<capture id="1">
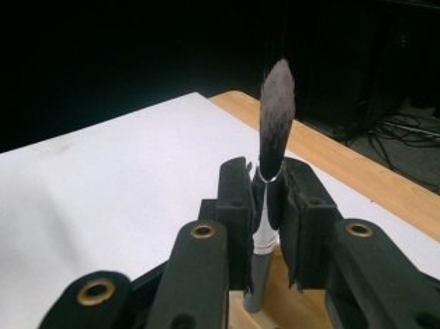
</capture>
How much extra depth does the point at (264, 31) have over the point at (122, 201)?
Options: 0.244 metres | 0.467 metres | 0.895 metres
0.895 metres
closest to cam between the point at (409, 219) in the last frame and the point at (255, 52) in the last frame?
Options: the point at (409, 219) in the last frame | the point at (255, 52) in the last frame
the point at (409, 219) in the last frame
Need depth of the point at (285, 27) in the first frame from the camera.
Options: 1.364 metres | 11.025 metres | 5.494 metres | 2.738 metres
1.364 metres
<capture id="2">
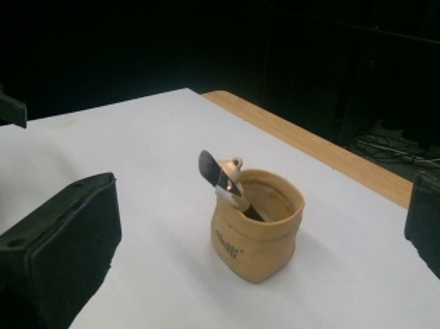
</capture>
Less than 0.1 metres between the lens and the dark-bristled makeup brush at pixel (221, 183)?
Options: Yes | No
No
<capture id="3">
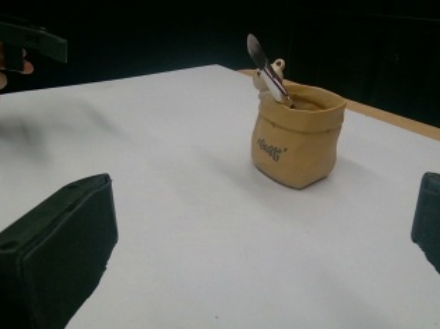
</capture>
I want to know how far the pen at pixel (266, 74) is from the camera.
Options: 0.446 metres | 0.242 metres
0.242 metres
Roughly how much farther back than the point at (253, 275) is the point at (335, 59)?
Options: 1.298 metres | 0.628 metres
1.298 metres
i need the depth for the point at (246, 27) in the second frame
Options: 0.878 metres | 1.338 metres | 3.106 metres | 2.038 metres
1.338 metres
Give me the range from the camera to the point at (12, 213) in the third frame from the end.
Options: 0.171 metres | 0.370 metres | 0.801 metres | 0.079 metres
0.370 metres
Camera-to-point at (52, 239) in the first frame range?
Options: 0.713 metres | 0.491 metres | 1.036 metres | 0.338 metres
0.338 metres
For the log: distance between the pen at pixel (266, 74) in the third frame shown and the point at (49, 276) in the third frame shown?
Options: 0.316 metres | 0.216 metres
0.216 metres
